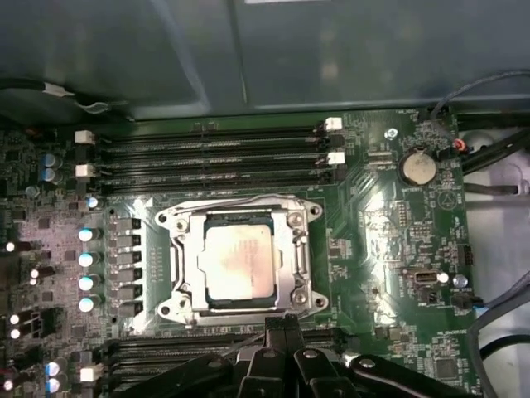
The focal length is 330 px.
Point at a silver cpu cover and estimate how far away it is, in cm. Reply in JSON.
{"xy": [242, 267], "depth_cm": 19.3}
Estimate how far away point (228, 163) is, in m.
0.204
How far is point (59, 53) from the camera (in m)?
0.137
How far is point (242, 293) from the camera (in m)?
0.192
